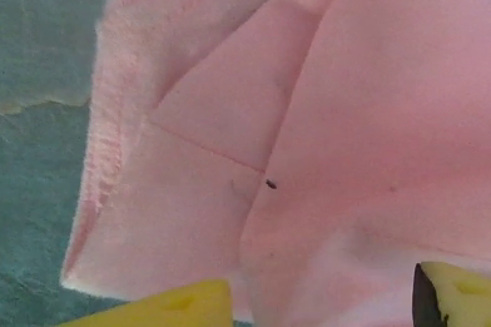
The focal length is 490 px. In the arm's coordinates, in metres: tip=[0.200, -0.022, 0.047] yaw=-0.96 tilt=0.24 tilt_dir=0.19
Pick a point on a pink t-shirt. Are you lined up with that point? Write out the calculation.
Pink t-shirt: at (484, 55)
Going straight down, the gripper lands at: (308, 209)
Offset right in the image ≈ 0.046 m
Offset up in the image ≈ 0.038 m
Image right, in the arm's axes = (cos(yaw), sin(yaw)) = (cos(-0.96), sin(-0.96)) = (0.574, -0.819)
Image up, in the arm's axes = (-sin(yaw), cos(yaw)) = (0.819, 0.574)
Move = offset right * image right + offset up * image up = 0.046 * (0.574, -0.819) + 0.038 * (0.819, 0.574) = (0.058, -0.016) m
Goal = tip + move = (0.200, -0.022) + (0.058, -0.016) = (0.258, -0.038) m
Length of the move = sqrt(0.058^2 + (-0.016)^2) = 0.060 m
Lined up (within 0.02 m)? 0.060 >= 0.02, so no
